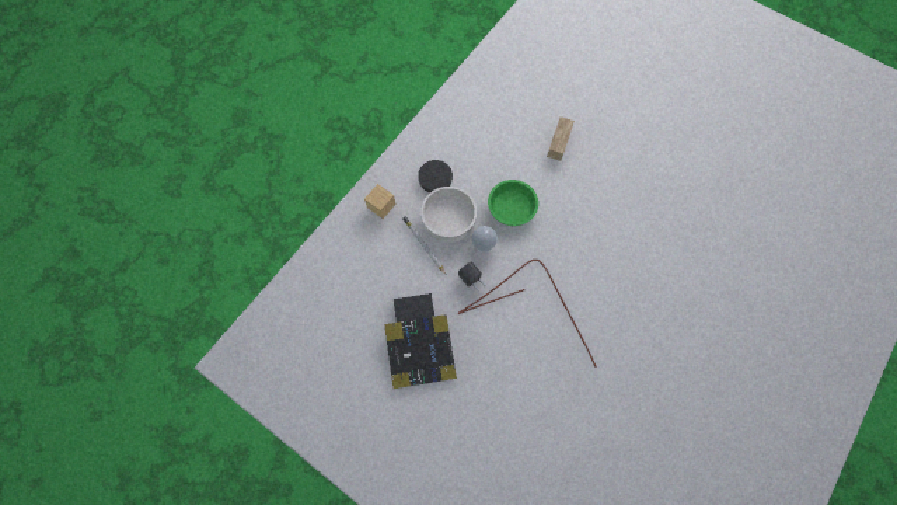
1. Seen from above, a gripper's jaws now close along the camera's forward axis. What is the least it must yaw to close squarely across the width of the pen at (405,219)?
55°
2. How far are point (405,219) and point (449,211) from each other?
7.1cm
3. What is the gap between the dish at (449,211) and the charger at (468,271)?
4.4cm
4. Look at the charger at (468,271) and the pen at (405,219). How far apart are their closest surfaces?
1.9cm
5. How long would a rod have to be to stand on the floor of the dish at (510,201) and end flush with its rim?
1.7cm
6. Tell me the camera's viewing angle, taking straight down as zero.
21°
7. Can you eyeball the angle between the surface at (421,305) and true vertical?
90°
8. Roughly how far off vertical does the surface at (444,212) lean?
90°
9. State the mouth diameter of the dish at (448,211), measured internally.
8.0cm
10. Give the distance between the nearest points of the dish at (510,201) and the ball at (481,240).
1.9cm
